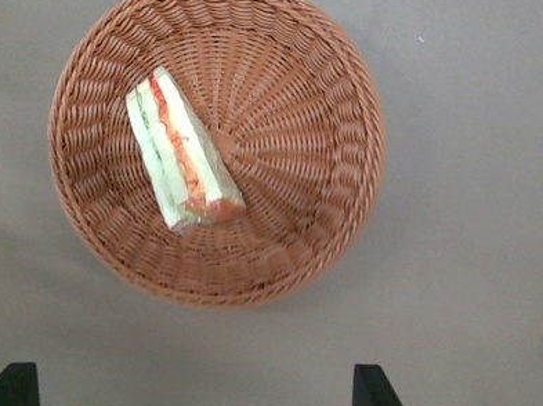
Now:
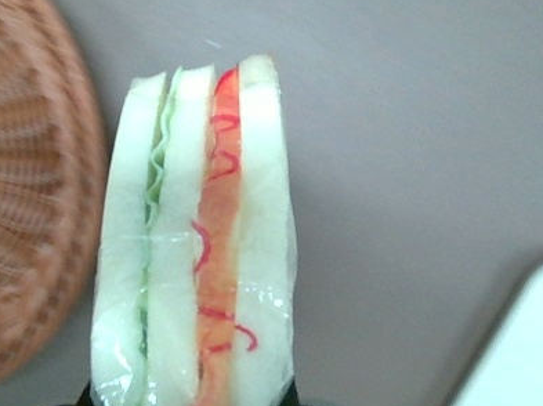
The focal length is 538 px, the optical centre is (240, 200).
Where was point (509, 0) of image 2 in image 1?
out of view
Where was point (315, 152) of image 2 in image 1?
[494, 98]
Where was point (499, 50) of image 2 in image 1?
out of view
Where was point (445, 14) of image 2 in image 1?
out of view
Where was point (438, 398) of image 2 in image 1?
out of view
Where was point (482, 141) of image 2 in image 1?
out of view
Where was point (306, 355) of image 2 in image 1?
[500, 234]
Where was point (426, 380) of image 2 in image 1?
out of view
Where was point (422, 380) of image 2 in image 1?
out of view
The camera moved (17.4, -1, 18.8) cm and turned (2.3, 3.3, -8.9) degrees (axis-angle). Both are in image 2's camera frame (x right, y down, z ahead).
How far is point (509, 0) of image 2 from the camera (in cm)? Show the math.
Same point in image 1: out of view, so can't triangulate
Depth by eye ≈ 31.2 cm
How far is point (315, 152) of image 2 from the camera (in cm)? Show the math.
Same point in image 1: (494, 98)
Lens distortion: small
Without the rotation = (494, 98) rotated by (-2.3, -3.3, 8.9) degrees = (467, 159)
Shift in x = 467 - 315 = 152 px
Pixels from centre = 467 - 240 = 227 px
Depth = (focal length · move right - pixels from centre · move ahead) / shift = (538 · 17.4 - 227 · 18.8) / 152 = (9361.2 - 4267.6) / 152 = 5093.6 / 152 = 33.5 cm
